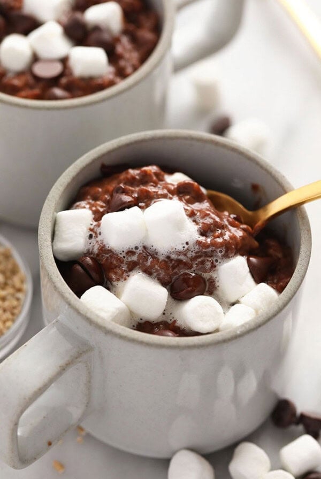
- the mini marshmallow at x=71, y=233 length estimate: 0.016 m
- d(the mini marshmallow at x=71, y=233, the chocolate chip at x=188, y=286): 0.039 m
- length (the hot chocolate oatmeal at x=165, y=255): 0.071 m
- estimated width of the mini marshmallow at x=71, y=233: 0.010 m
